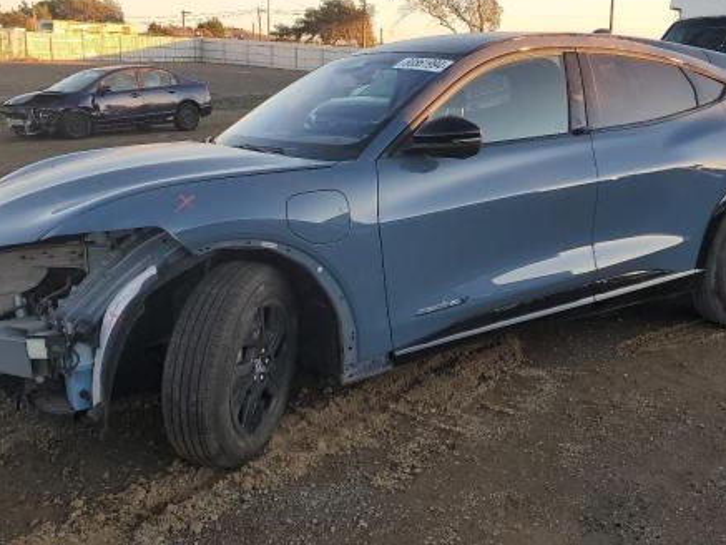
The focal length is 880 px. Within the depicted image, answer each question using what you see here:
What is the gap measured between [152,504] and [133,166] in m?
1.32

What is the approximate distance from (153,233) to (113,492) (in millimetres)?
985

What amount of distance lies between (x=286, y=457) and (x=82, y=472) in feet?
2.61

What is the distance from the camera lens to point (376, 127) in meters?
3.71

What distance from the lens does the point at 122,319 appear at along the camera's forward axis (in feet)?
9.98

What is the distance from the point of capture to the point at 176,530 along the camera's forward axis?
3.07 m

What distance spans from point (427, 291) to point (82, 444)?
1577 mm

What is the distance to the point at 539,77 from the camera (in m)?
4.20

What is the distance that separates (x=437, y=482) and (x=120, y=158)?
76.1 inches

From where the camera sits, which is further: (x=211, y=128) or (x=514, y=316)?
(x=211, y=128)

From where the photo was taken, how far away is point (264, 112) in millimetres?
4484

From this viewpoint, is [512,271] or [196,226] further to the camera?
[512,271]

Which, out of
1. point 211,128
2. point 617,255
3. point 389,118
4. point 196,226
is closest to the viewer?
point 196,226

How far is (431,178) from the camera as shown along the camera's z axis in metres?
3.68

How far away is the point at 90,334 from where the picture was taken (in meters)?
3.03

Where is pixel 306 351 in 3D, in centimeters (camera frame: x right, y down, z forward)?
(-24, 33, 371)

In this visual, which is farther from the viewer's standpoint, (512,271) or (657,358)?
(657,358)

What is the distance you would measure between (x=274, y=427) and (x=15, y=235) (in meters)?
1.26

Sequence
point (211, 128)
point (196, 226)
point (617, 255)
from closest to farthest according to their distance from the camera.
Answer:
1. point (196, 226)
2. point (617, 255)
3. point (211, 128)

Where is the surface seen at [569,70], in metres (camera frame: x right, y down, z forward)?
(1.02, -1.00, 4.30)

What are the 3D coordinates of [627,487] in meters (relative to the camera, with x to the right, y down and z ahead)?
(1.00, 0.81, 3.34)

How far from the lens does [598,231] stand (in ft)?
14.1

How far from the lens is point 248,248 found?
3271 mm
